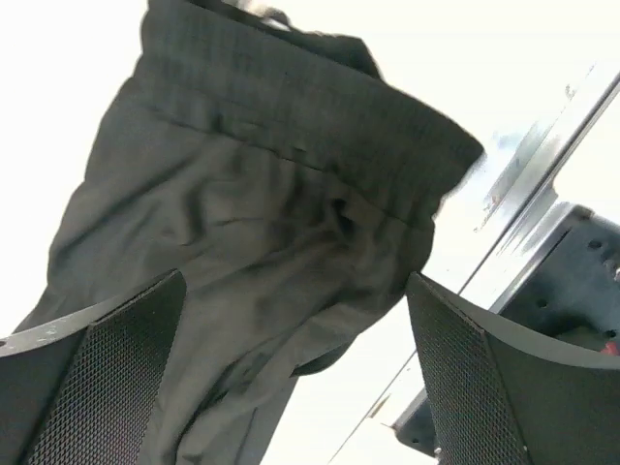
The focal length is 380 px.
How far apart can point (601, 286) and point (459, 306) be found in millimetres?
137

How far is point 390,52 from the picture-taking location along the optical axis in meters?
0.178

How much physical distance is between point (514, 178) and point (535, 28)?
70 mm

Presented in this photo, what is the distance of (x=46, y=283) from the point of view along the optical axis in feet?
0.941

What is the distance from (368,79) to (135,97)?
0.124 meters

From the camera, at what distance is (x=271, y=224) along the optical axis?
214 mm

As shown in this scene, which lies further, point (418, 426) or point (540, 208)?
point (418, 426)

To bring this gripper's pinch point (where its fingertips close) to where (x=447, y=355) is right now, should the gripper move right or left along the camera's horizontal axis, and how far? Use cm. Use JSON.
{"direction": "right", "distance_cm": 4.5}

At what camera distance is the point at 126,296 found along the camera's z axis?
4.49 inches

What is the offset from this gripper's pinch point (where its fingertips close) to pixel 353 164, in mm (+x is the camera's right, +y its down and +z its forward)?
(28, -55, 45)

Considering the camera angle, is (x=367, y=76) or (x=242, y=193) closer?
(x=367, y=76)

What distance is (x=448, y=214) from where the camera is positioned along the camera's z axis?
21.6 cm

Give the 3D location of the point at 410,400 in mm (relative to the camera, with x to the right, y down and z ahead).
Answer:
(71, 115, 266)

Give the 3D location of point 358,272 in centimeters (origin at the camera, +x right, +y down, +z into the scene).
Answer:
(2.7, 1.9, 21.3)

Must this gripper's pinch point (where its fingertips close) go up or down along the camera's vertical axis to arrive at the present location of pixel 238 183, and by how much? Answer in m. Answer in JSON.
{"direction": "up", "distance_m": 0.047}

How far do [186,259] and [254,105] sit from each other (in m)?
0.098

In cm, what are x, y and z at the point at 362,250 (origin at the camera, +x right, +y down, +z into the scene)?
(2.9, 0.7, 21.0)

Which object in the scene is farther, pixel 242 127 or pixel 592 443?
pixel 242 127

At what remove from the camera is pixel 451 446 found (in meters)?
0.104

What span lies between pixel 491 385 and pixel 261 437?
0.278 meters

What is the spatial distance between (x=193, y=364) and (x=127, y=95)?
0.170 meters

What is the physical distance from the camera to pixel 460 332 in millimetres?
98

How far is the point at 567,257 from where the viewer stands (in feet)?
0.618

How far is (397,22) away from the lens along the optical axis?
17.1 cm

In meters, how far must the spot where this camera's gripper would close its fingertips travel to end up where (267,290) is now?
0.080

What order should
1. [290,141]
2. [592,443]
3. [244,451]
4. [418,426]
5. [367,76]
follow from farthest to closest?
[244,451] > [418,426] > [290,141] > [367,76] > [592,443]

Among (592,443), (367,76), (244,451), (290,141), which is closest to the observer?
(592,443)
